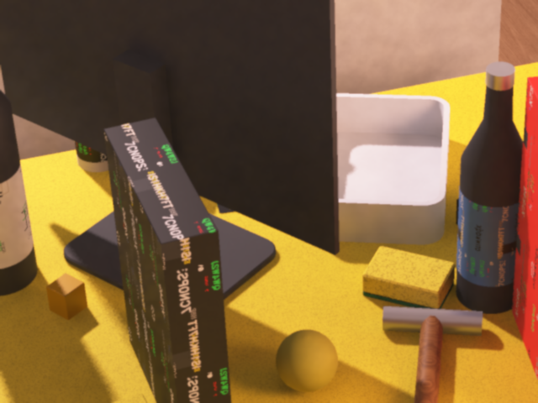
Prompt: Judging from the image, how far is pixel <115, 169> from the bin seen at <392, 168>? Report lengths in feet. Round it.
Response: I get 2 ft.

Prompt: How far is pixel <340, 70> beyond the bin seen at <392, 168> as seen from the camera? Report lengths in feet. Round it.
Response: That's about 1 ft.

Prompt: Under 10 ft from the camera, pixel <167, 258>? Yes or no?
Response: Yes

